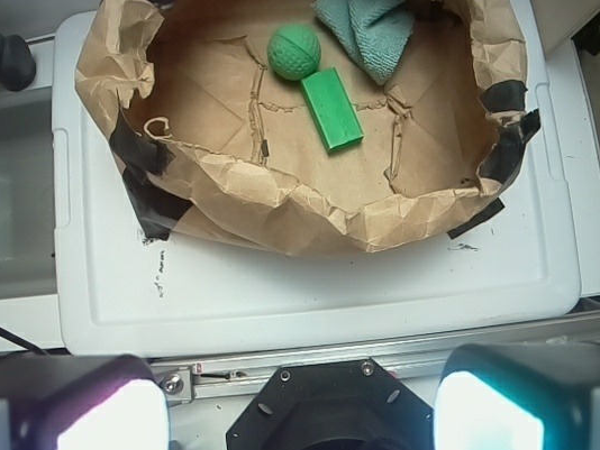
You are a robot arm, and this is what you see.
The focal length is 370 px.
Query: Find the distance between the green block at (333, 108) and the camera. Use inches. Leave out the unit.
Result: 12.2
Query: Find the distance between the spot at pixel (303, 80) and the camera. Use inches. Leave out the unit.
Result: 12.3
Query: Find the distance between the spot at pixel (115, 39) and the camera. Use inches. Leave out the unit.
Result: 7.9
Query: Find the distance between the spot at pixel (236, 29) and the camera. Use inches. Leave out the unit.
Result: 12.8
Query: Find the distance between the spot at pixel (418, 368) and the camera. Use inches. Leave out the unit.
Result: 12.1
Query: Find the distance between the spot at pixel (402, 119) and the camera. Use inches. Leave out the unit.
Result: 12.7
